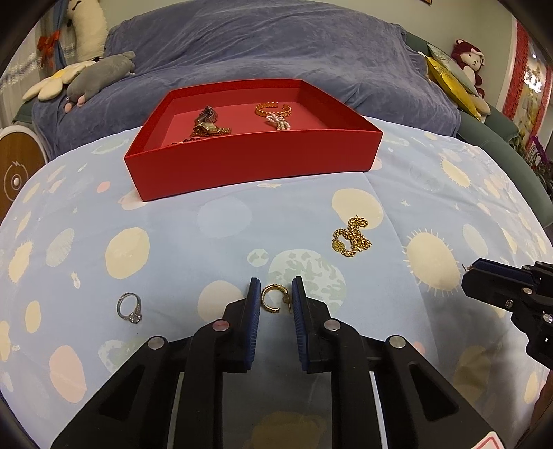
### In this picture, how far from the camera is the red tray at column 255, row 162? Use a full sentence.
The z-distance from the camera to the red tray at column 255, row 162 is 17.3 cm.

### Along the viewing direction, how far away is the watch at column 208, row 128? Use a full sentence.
Measured from the camera, the watch at column 208, row 128 is 24.1 cm away.

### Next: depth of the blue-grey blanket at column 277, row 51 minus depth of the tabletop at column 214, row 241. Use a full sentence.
The additional distance from the camera to the blue-grey blanket at column 277, row 51, beyond the tabletop at column 214, row 241, is 63.5 cm.

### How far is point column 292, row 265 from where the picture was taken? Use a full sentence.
In camera coordinates, point column 292, row 265 has a depth of 14.0 cm.

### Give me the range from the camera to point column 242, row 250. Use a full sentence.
From the lens, point column 242, row 250 is about 14.5 cm away.

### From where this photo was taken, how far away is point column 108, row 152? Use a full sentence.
Point column 108, row 152 has a depth from the camera of 23.3 cm.

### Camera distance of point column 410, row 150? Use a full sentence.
The camera sees point column 410, row 150 at a depth of 26.5 cm.

